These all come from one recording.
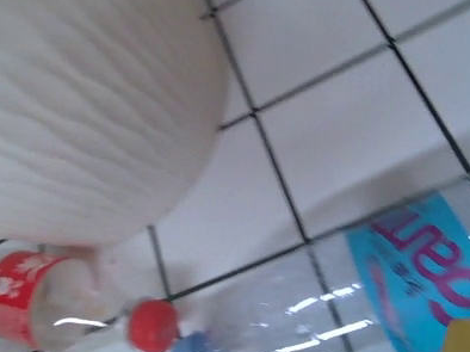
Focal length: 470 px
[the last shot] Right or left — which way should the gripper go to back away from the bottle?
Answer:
left
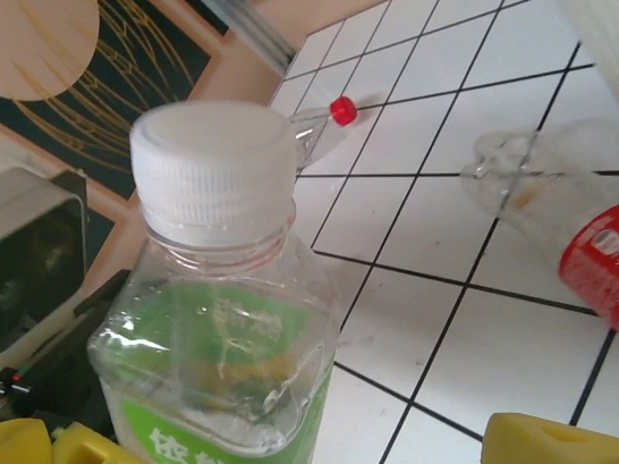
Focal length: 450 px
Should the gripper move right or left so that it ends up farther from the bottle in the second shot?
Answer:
right
